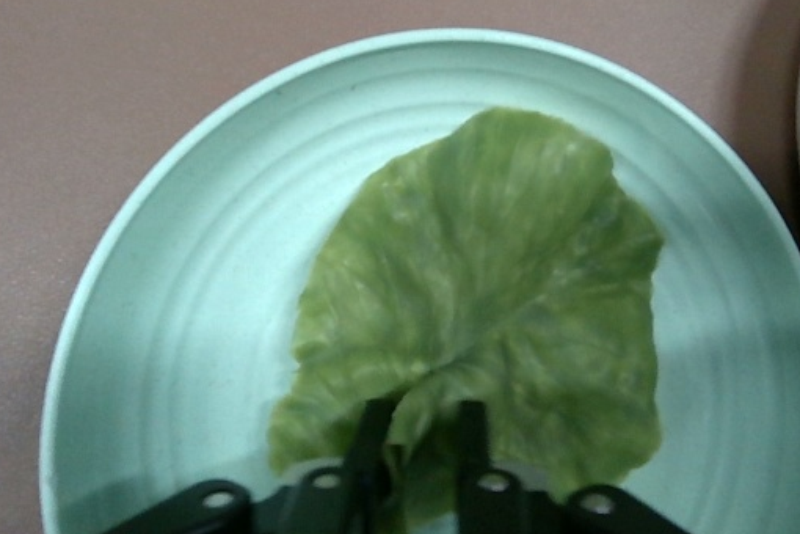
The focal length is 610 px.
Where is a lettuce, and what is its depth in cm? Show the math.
Pixel: (485, 269)
Edges: (269, 438), (660, 242)
Span in the image = √((660 − 269)² + (438 − 242)²) = 437 px
True span ≈ 12.0 cm
Depth = focal length × true span / span in the image = 610 × 12.0 / 437 = 16.8 cm
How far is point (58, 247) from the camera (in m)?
0.160
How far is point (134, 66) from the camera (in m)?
0.167
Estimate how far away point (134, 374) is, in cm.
14.7
